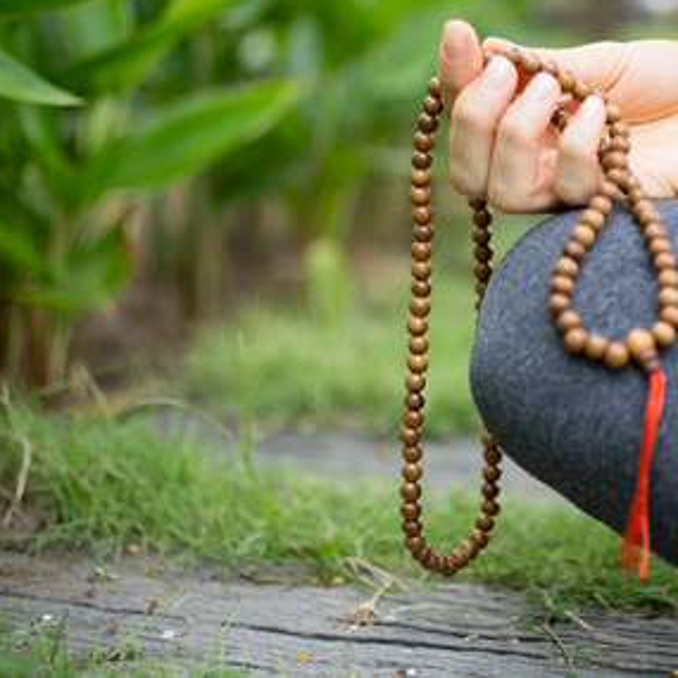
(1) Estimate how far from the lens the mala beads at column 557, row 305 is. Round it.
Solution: 45 centimeters
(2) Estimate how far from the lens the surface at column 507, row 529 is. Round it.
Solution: 67 centimeters
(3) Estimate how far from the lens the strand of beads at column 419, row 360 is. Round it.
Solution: 51 centimeters
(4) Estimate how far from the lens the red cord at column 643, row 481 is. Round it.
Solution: 43 centimeters
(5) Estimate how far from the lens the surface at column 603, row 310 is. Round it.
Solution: 45 centimeters
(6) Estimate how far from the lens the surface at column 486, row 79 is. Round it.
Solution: 49 centimeters
